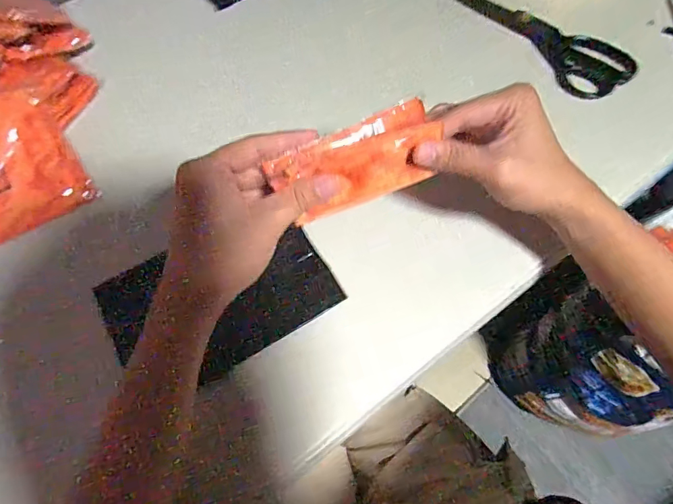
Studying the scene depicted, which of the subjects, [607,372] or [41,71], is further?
[607,372]

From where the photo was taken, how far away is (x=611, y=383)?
711mm

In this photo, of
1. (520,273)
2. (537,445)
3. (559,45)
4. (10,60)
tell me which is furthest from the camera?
(537,445)

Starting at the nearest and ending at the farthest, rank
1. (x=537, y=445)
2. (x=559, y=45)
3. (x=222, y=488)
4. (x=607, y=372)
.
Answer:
(x=222, y=488)
(x=559, y=45)
(x=607, y=372)
(x=537, y=445)

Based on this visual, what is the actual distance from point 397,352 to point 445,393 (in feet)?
2.385

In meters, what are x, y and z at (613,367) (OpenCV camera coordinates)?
(0.444, 0.186, 0.698)

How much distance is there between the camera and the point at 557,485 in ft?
3.234

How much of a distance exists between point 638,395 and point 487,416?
1.343 ft

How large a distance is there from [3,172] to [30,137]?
4.1 centimetres

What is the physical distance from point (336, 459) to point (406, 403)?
0.094 meters

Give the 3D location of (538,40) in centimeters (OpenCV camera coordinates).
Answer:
(22.9, -24.0, 49.4)

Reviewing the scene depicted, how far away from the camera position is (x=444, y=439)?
1.543ft

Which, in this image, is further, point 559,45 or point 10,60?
point 559,45

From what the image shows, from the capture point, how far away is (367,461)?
445 mm

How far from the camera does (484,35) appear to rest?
544 mm

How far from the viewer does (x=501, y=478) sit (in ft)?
1.479

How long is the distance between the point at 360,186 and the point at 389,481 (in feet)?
0.993

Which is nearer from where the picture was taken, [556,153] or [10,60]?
[556,153]

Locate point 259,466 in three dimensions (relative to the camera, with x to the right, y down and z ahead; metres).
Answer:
(-0.062, 0.175, 0.355)

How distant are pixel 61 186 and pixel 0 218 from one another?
58mm

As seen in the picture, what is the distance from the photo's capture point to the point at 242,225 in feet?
0.974

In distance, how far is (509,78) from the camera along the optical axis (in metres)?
0.539

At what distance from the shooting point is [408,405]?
47.7 cm
